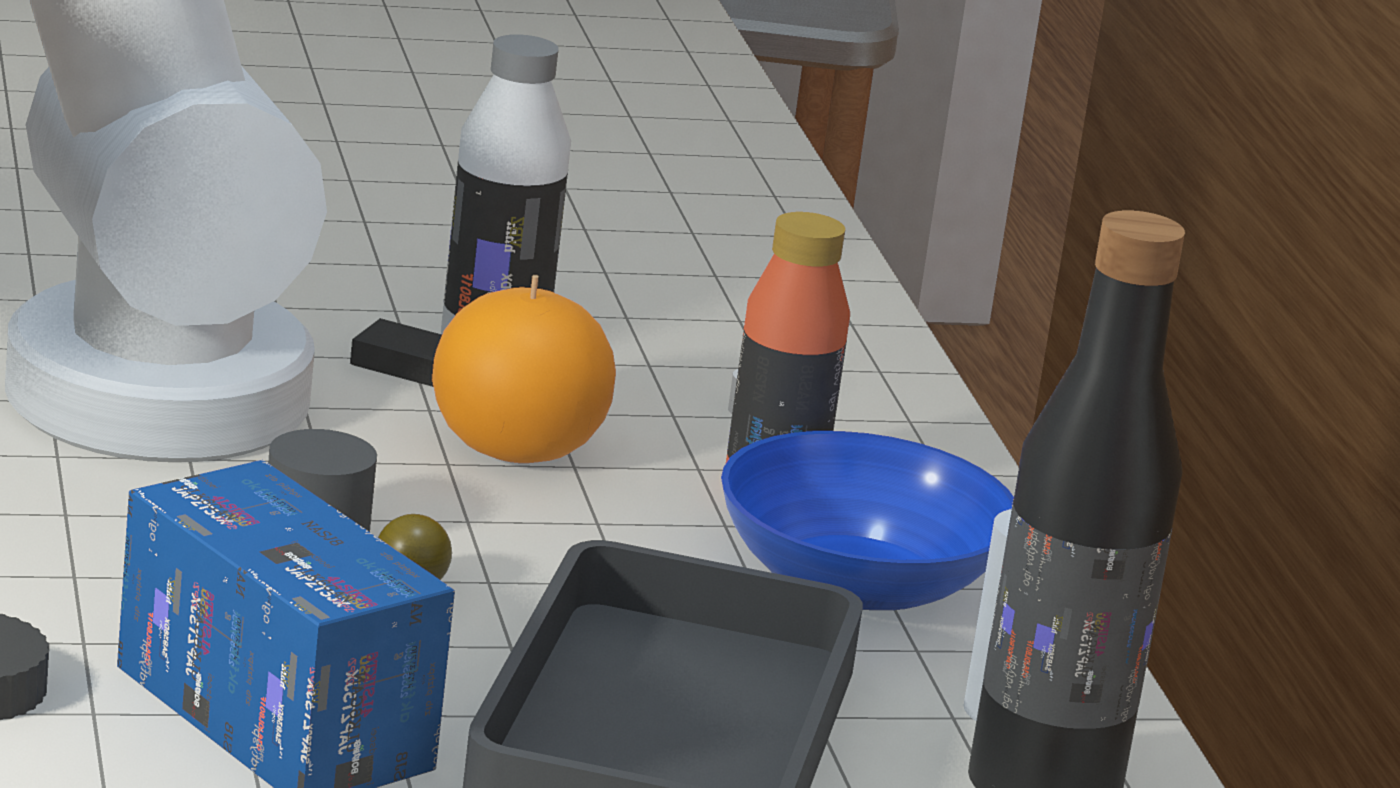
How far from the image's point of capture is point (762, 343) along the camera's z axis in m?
1.682

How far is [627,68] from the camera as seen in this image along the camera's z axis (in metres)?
2.222

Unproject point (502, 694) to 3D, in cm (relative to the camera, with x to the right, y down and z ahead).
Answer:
(-7.4, 11.2, 146.2)

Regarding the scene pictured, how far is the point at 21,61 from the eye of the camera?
6.931 ft

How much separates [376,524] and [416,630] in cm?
22.5

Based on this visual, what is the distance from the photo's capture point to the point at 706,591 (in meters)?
1.587

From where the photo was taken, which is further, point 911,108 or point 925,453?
point 911,108

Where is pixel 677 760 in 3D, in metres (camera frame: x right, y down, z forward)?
(-0.009, 0.139, 1.487)

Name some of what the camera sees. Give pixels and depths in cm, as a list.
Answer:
- bottle (1088, 536): 143.8 cm
- box (284, 629): 141.2 cm

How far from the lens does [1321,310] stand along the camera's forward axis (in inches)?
84.37

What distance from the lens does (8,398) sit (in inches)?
67.21

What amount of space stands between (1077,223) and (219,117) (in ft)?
3.327

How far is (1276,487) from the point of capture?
2200 mm

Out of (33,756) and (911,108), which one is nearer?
(33,756)

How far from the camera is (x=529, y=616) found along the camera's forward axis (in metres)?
1.588

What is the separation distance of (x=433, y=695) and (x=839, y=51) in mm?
1453

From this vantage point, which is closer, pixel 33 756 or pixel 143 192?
pixel 33 756

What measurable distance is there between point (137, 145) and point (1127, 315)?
44.1 centimetres
